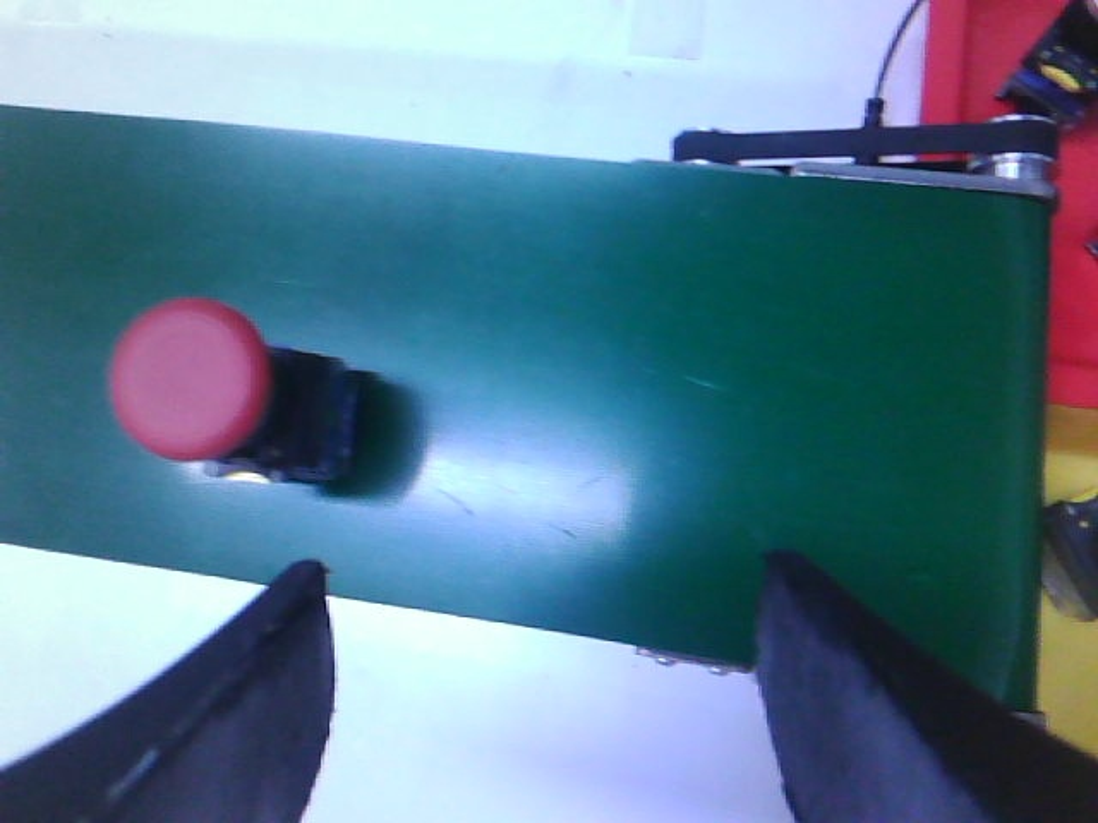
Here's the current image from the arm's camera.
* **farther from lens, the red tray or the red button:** red tray
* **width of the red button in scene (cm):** 4
